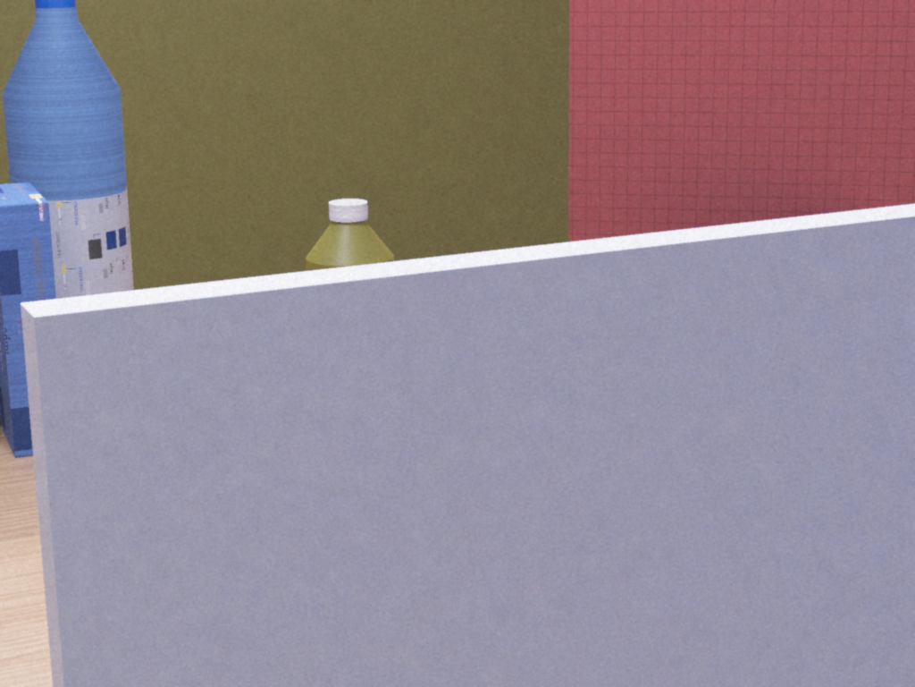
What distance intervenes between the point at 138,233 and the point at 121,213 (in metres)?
0.493

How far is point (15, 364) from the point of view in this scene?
112.0 cm

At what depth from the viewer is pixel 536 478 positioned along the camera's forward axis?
572 mm

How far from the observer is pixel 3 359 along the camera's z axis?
44.80 inches

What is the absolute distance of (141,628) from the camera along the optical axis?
52.0cm

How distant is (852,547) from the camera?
644 millimetres

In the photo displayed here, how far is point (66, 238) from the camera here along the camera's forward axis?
4.071 ft

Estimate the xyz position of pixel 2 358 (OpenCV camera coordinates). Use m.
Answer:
(-0.317, 0.010, 1.143)

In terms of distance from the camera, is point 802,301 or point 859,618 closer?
point 802,301

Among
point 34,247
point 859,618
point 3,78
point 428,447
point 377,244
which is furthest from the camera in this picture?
point 3,78

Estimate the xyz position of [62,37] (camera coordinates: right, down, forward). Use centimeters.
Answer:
(-29.5, -22.9, 122.6)

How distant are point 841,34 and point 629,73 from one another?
49.2 centimetres

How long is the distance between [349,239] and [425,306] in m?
0.736

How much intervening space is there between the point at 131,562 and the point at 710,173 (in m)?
3.483

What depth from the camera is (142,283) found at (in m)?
1.767

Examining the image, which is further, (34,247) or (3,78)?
(3,78)

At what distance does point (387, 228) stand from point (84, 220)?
0.669 meters

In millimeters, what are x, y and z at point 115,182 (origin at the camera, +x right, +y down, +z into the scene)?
(-262, -123, 1256)

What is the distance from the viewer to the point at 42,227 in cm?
110.5

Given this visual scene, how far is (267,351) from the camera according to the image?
518mm

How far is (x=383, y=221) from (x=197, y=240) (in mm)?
219

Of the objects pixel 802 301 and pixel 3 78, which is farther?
pixel 3 78

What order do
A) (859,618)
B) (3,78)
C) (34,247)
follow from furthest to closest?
(3,78), (34,247), (859,618)
